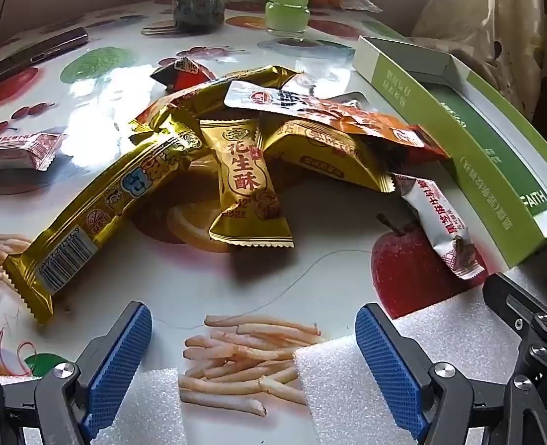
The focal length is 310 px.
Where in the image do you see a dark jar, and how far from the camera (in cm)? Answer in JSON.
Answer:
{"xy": [198, 5], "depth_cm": 29.5}

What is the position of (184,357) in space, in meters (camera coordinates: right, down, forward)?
(-0.034, 0.053, 0.108)

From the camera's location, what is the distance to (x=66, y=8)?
0.39 m

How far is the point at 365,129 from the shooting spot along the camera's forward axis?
168mm

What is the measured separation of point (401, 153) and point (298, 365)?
0.460ft

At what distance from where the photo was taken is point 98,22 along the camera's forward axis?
35.0 centimetres

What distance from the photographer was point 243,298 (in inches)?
5.02

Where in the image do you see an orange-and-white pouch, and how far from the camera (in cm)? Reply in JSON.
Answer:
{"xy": [333, 112], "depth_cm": 17.3}

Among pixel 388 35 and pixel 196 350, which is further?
pixel 388 35

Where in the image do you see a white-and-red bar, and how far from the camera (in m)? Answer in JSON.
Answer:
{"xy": [444, 223], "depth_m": 0.139}

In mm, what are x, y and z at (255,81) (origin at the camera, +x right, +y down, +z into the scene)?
(-12, -100, 202)

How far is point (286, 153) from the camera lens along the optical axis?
15.7cm

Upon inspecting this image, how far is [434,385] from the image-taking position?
0.07 meters

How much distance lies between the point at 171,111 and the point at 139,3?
0.47 metres

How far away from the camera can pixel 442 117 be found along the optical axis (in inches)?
7.46

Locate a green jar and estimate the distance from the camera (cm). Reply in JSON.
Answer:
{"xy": [288, 10], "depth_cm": 29.7}

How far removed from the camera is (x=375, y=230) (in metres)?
0.16

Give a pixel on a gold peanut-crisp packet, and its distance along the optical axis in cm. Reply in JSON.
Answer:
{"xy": [248, 186], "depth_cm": 13.9}

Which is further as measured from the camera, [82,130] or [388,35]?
[388,35]

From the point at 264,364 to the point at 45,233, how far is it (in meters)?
0.11

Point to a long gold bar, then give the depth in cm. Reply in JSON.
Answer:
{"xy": [104, 211], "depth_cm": 12.1}

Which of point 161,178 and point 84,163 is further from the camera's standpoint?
point 84,163

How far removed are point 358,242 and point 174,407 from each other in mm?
115
